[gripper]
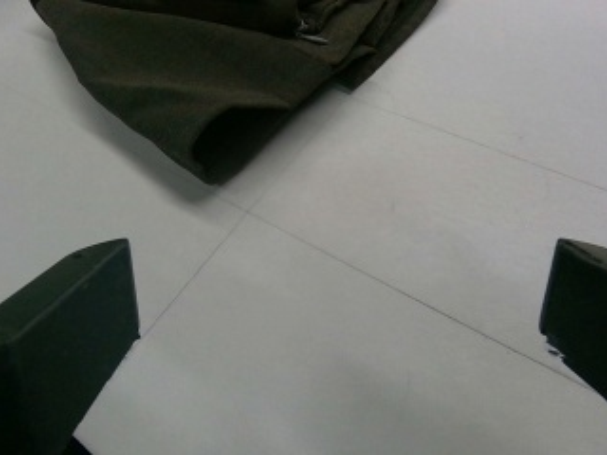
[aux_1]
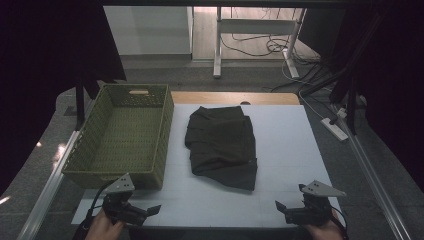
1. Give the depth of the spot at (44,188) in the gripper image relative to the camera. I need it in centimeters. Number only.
20.7
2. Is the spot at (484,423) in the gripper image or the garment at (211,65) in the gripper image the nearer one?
spot at (484,423) in the gripper image
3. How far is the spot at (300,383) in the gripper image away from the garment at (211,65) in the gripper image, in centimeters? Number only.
15.4
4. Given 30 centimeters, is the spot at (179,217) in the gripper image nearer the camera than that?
yes
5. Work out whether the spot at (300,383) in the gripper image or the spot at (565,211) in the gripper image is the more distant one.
spot at (565,211) in the gripper image
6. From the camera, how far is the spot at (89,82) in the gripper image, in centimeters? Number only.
20.5
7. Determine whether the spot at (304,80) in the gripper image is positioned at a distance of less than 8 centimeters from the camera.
no
